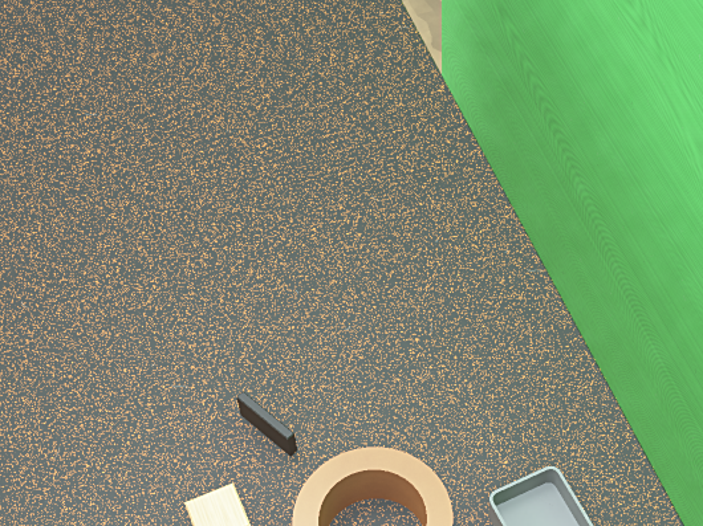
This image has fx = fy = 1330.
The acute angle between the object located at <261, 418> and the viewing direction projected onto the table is 43°.
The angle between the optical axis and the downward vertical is 35°.
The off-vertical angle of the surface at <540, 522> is 90°.
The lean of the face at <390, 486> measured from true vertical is 0°.
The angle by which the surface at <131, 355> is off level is 0°.
